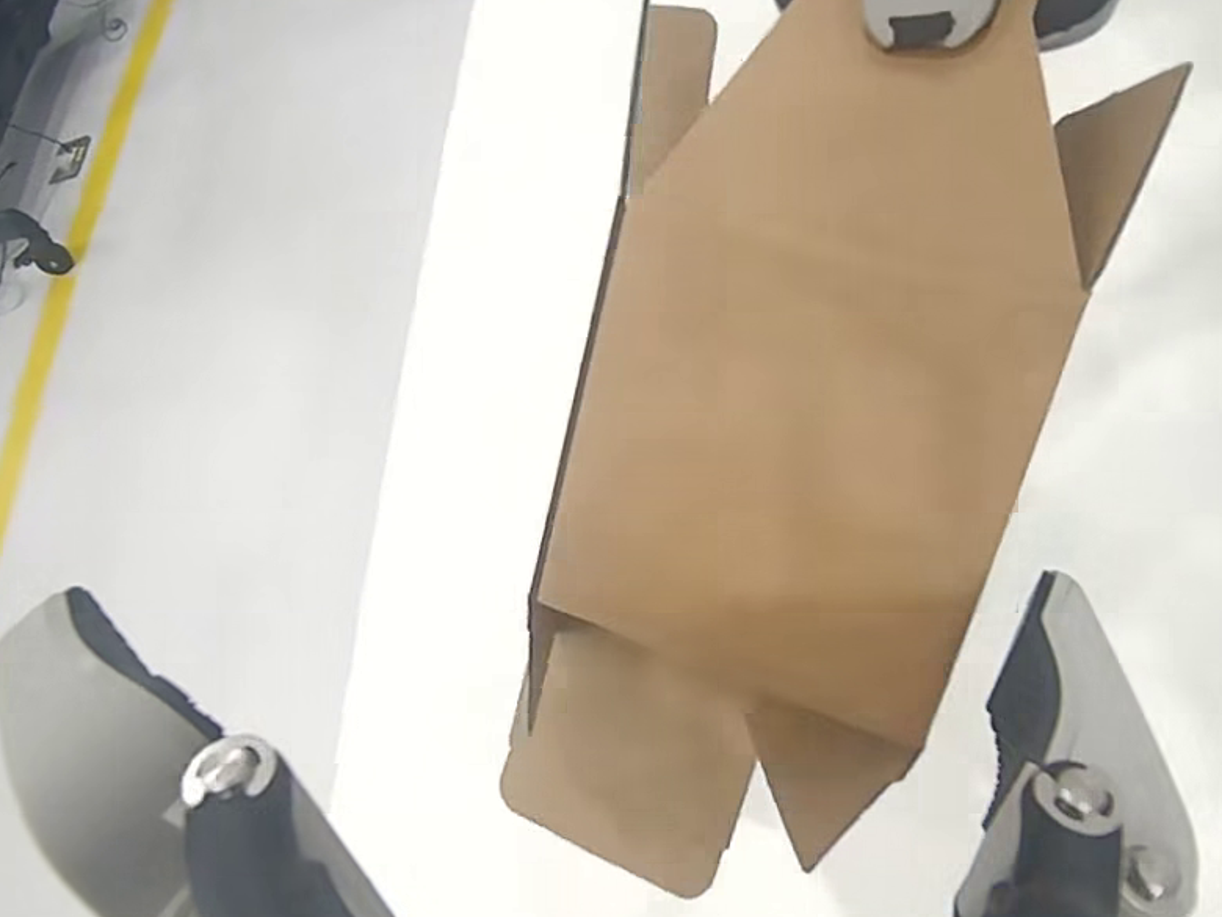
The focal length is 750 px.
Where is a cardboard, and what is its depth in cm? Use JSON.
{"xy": [853, 259], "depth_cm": 12.1}
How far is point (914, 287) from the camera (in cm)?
11.8
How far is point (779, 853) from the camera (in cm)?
34.2
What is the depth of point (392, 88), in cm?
146.6
